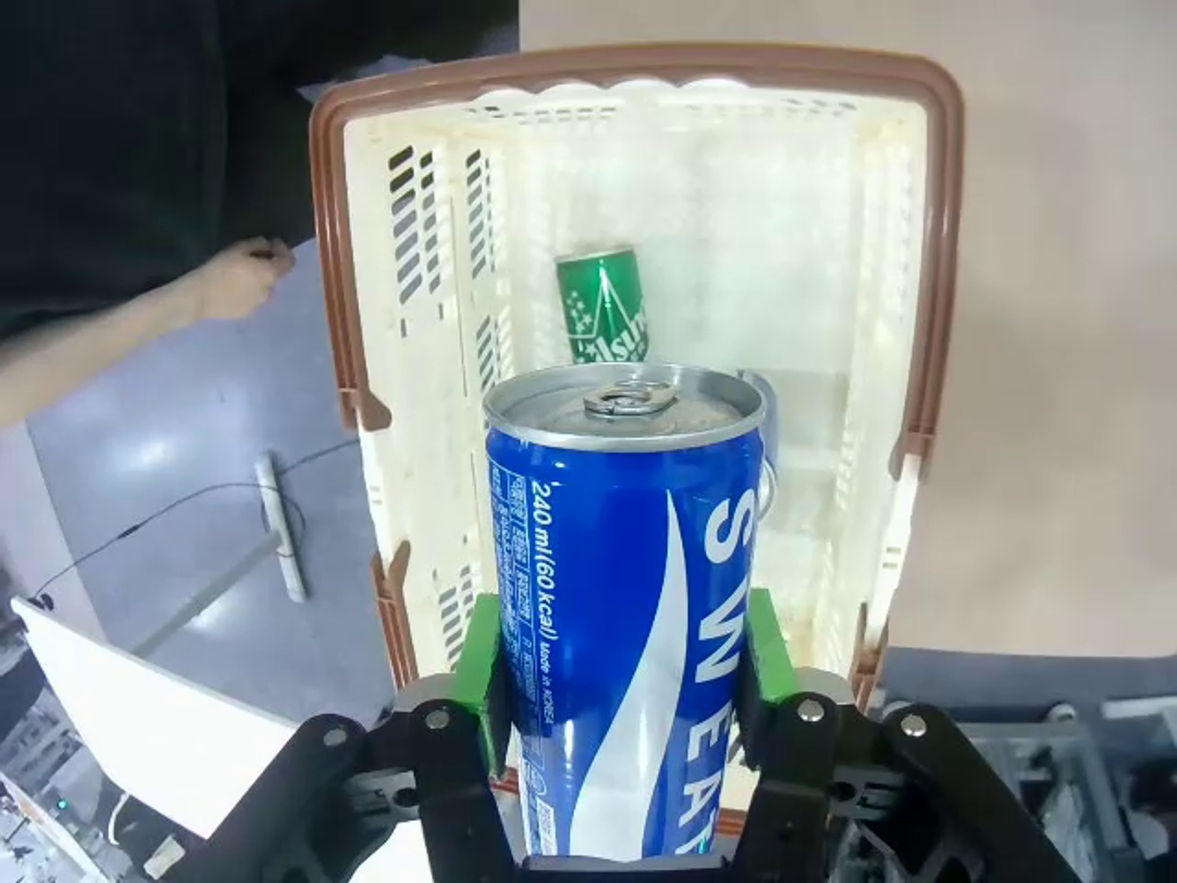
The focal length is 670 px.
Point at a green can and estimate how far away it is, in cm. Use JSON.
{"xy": [598, 284], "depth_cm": 39.2}
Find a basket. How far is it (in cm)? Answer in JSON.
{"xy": [778, 183], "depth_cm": 38.1}
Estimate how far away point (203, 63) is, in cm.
47.6
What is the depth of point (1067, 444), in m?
0.39
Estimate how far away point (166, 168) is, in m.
0.49
